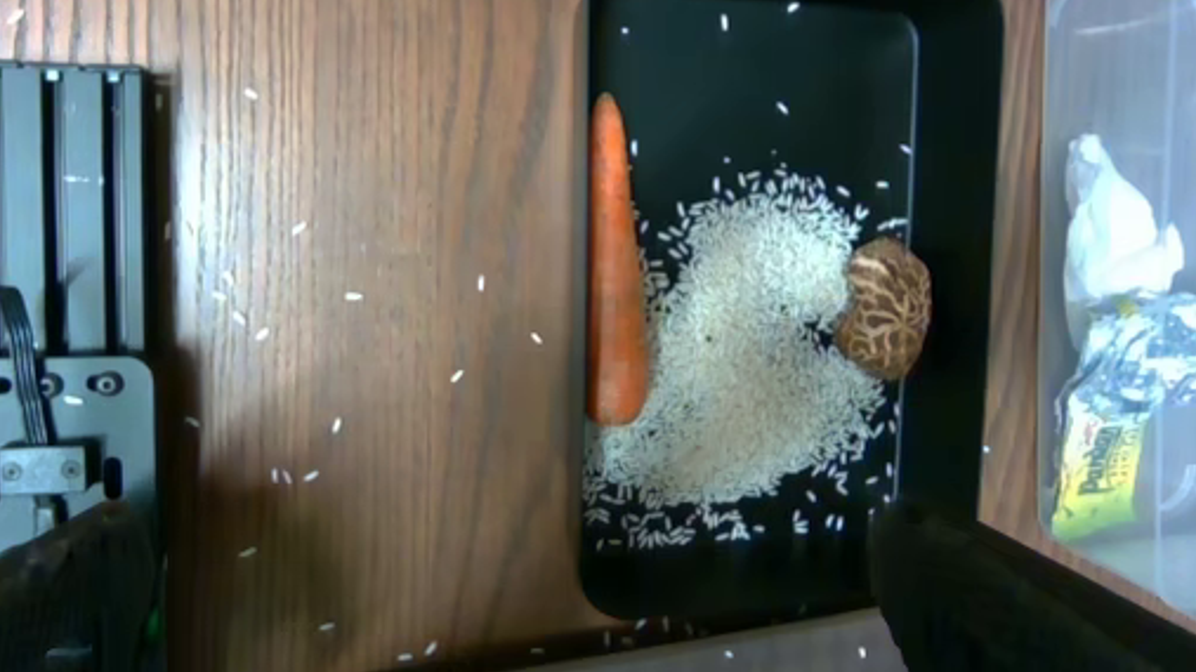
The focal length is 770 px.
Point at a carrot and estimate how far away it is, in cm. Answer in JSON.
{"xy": [619, 347], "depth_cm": 30.9}
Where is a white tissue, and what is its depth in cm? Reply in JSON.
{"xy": [1124, 258], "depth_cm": 36.3}
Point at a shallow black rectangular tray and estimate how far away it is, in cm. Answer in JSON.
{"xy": [876, 57], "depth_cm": 35.1}
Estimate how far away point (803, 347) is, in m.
0.353
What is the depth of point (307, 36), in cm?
30.1
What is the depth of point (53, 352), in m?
0.270
